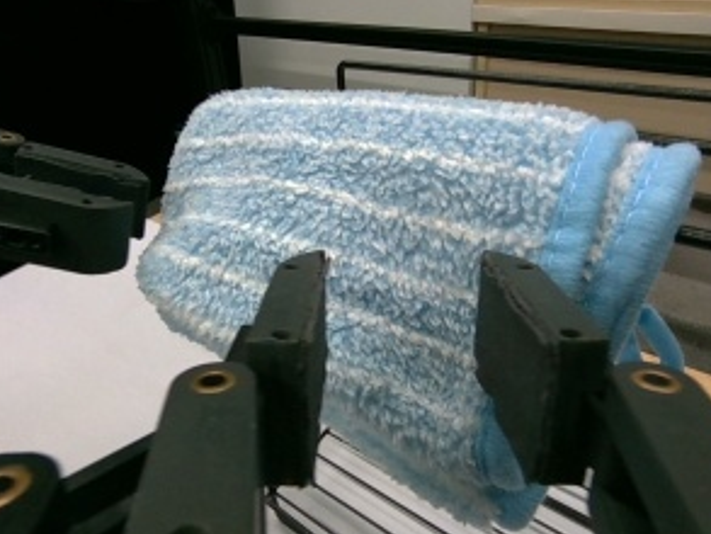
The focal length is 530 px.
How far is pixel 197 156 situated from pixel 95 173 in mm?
36

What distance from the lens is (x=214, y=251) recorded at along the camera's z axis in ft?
0.586

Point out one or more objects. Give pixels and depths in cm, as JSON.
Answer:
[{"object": "towel", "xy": [391, 212], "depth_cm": 15.1}]

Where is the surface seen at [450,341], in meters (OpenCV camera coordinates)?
(0.025, 0.020, 0.140)

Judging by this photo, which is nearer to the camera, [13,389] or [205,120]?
[205,120]

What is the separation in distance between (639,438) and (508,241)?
0.259 ft

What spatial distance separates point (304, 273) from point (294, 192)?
0.075 metres

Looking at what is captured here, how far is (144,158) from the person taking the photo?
1.634m

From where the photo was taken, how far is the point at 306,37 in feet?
4.186

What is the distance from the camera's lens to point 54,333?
0.522 meters

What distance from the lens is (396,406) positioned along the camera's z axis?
0.479 ft

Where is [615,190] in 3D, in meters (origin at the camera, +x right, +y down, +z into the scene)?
(0.063, -0.019, 0.127)

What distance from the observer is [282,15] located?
1.621 m

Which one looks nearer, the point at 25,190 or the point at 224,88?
the point at 25,190

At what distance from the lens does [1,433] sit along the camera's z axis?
0.422m

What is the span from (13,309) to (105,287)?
0.094 m

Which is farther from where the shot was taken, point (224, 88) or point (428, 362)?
point (224, 88)

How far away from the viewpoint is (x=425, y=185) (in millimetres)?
147
